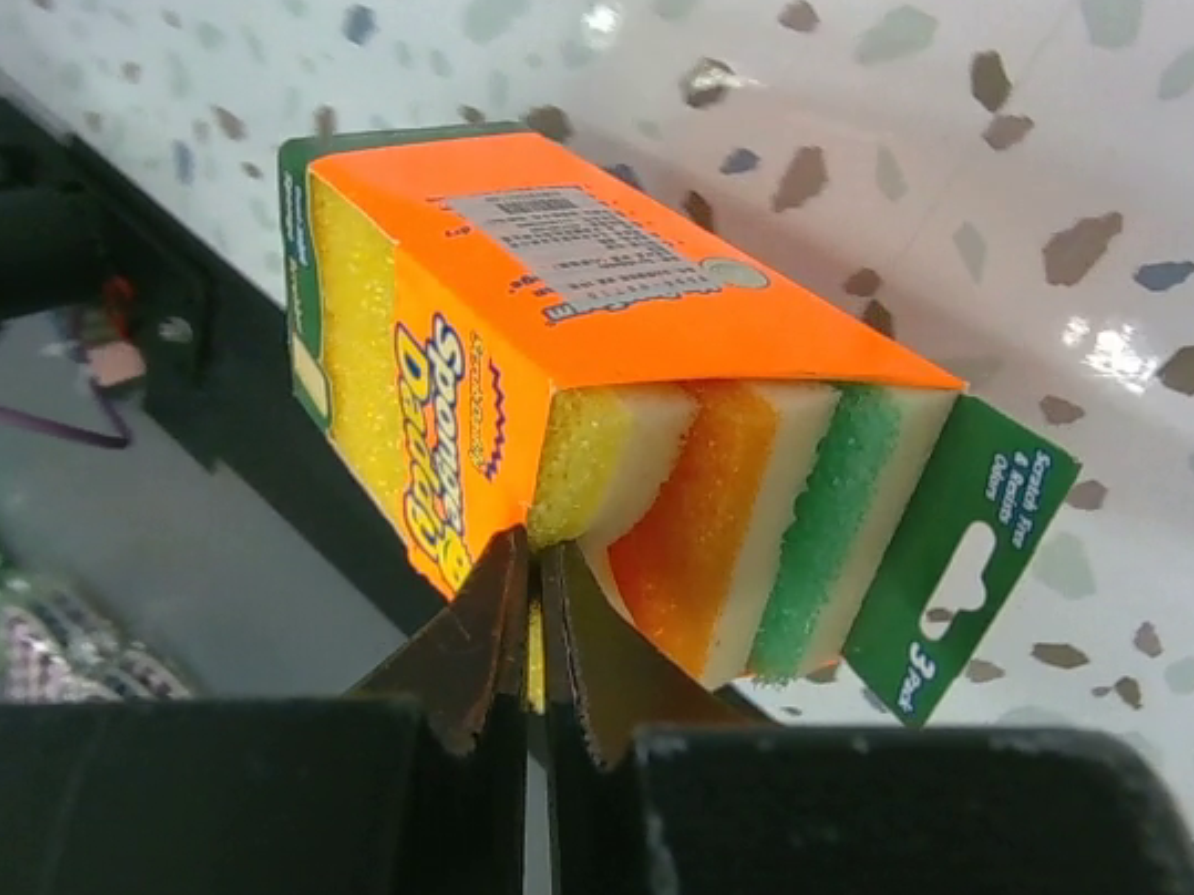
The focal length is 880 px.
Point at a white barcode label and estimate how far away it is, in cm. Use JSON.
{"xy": [583, 251], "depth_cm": 16.3}
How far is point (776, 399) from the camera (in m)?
0.131
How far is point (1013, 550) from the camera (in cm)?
13.6
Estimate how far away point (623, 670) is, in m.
0.086
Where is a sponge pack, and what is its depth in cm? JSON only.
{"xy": [530, 346], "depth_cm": 13.1}
